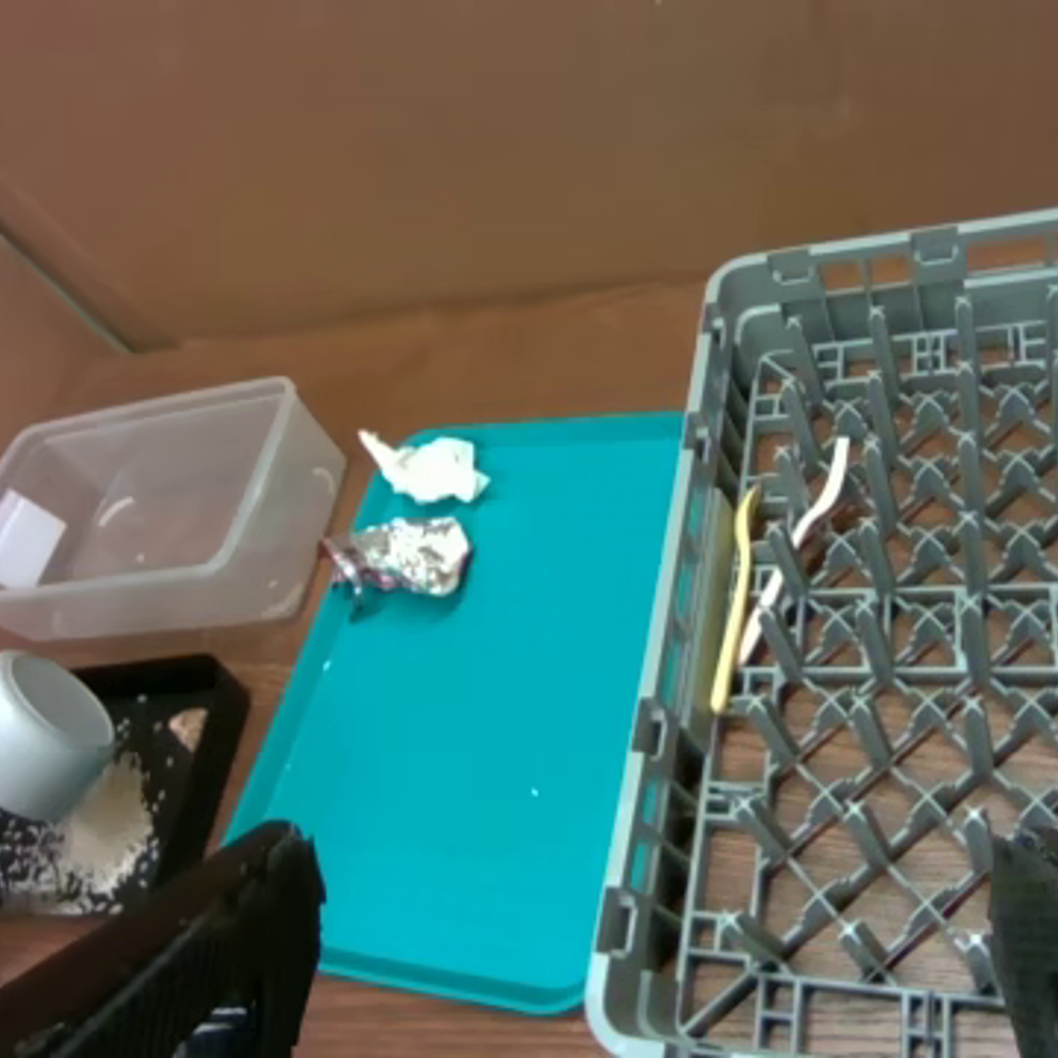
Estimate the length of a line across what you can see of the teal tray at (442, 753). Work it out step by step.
Real span ≈ 41.5 cm
Opposite edges: (392, 984), (495, 427)
Span in the image = sqrt((495 - 392)^2 + (984 - 427)^2) = 566 px
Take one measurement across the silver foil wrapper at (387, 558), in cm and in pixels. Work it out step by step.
Real span ≈ 9.9 cm
Opposite edges: (334, 562), (469, 553)
Span in the image = sqrt((469 - 334)^2 + (562 - 553)^2) = 135 px
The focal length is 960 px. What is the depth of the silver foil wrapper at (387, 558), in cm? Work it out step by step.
Depth = focal length * real span / span in the image = 960 * 9.9 / 135 = 70.4 cm
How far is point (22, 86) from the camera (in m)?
0.810
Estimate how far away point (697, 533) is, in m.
0.574
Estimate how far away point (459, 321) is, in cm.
90.1
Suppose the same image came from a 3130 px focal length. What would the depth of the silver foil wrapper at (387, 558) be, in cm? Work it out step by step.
Depth = focal length * real span / span in the image = 3130 * 9.9 / 135 = 229.5 cm
